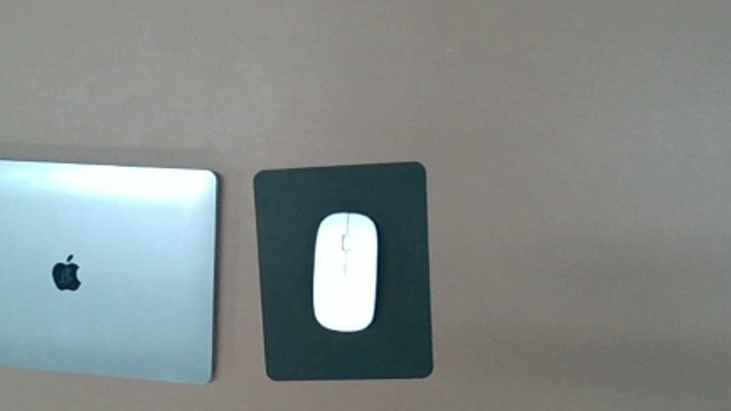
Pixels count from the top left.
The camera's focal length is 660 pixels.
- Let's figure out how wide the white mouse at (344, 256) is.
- ~5.9 centimetres
